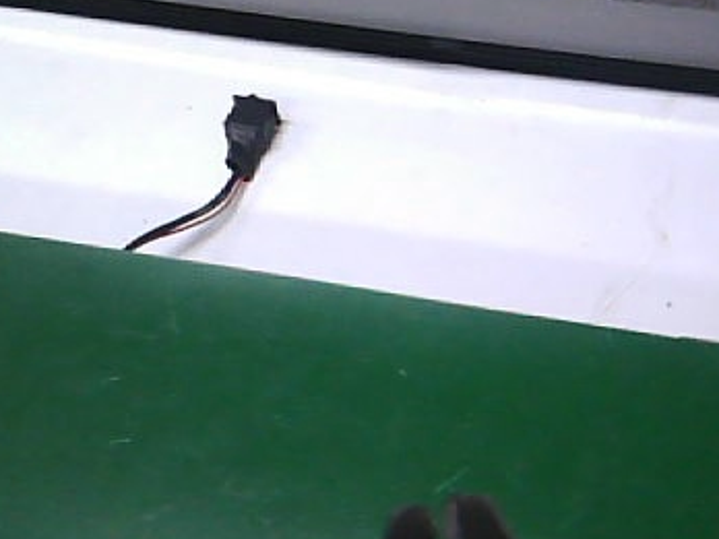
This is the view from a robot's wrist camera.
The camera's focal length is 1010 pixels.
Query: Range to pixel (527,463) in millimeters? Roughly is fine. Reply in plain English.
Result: It's 302mm away.
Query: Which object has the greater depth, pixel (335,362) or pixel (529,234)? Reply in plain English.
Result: Pixel (529,234) is more distant.
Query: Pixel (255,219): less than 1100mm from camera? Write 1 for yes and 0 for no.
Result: 1
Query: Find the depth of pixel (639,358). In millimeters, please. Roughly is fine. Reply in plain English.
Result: The camera is 316mm from pixel (639,358).
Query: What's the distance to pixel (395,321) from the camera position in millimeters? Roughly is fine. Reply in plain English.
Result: The depth is 334mm.
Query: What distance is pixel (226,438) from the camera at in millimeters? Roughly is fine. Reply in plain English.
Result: Around 320mm.
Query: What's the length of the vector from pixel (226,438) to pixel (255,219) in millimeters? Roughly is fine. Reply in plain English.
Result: It comes to 151mm.
